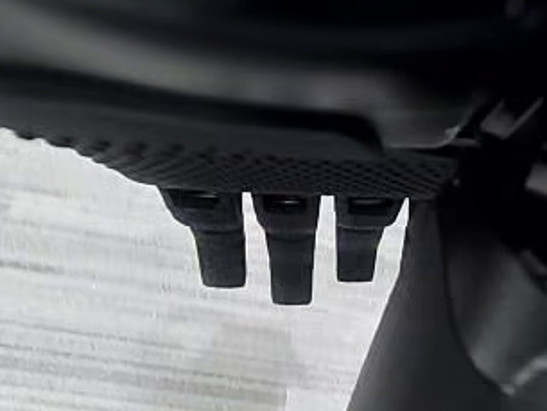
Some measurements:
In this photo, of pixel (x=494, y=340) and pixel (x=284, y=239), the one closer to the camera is pixel (x=494, y=340).
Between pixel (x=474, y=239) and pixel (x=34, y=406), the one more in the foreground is pixel (x=474, y=239).
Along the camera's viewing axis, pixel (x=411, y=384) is 7.1 centimeters out.
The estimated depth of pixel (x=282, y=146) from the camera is 7.1 centimeters.
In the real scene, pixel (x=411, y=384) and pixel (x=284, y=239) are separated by 10.1 centimeters, point to point.
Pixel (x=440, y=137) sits 6.5 centimeters from the camera.
